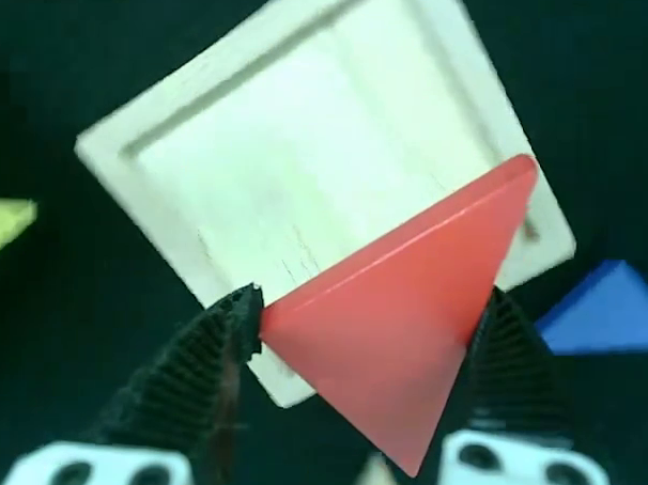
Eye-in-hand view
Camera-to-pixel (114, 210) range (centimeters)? 16.8 cm
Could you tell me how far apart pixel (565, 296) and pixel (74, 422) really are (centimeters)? 19.9 cm
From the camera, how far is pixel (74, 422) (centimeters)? 19.2 cm
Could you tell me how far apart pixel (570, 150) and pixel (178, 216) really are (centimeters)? 14.1 cm
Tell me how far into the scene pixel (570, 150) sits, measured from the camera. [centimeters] 17.6 cm
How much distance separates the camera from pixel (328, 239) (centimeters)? 17.7 cm
